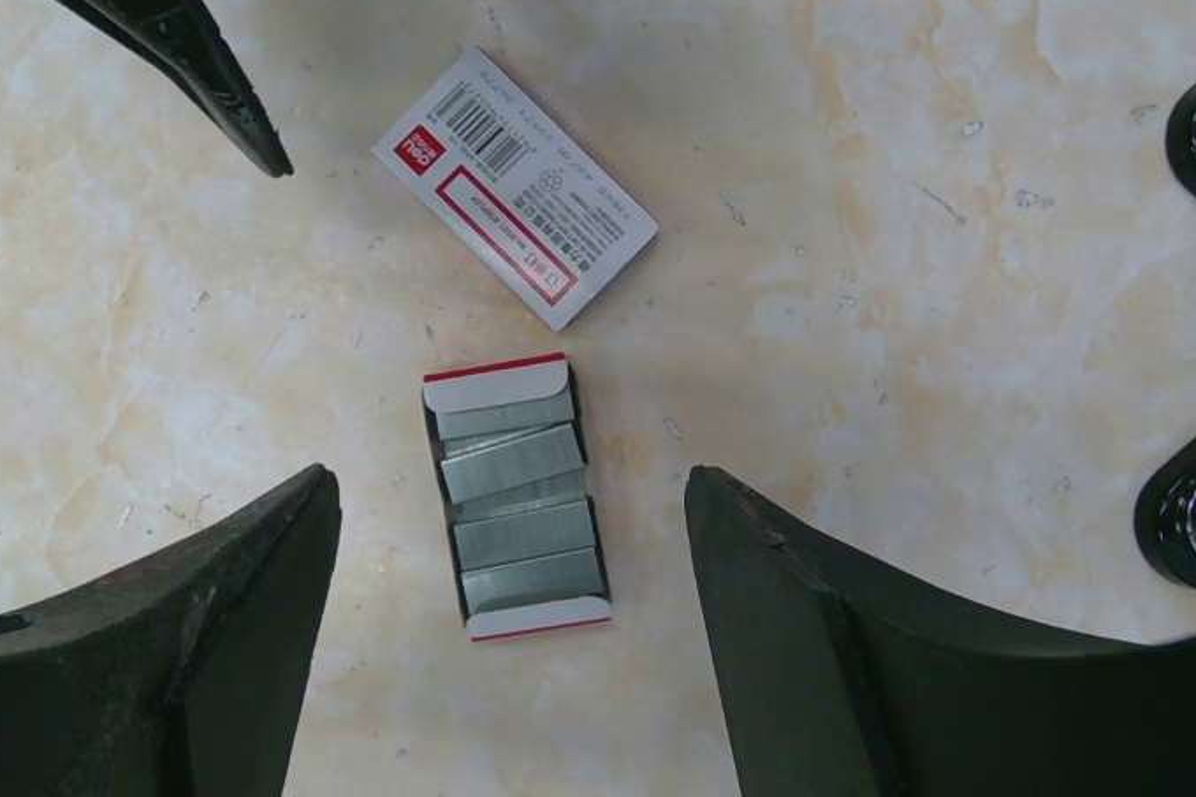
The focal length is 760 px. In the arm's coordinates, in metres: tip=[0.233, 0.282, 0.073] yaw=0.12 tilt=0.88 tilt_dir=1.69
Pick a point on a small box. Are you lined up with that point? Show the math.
Small box: at (512, 463)
Spot straight below the gripper: (518, 459)
Offset right in the picture ≈ -0.001 m
Offset up in the picture ≈ -0.001 m
Picture right, in the arm's axes = (cos(yaw), sin(yaw)) = (cos(0.12), sin(0.12)) = (0.993, 0.120)
Picture up, in the arm's axes = (-sin(yaw), cos(yaw)) = (-0.120, 0.993)
Move = offset right * picture right + offset up * picture up = -0.001 * (0.993, 0.120) + (-0.001) * (-0.120, 0.993) = (-0.001, -0.001) m
New position = tip + move = (0.233, 0.282) + (-0.001, -0.001) = (0.232, 0.281) m
Distance to move = sqrt((-0.001)^2 + (-0.001)^2) = 0.001 m
Lined up (within 0.02 m)? 0.001 < 0.02, so yes
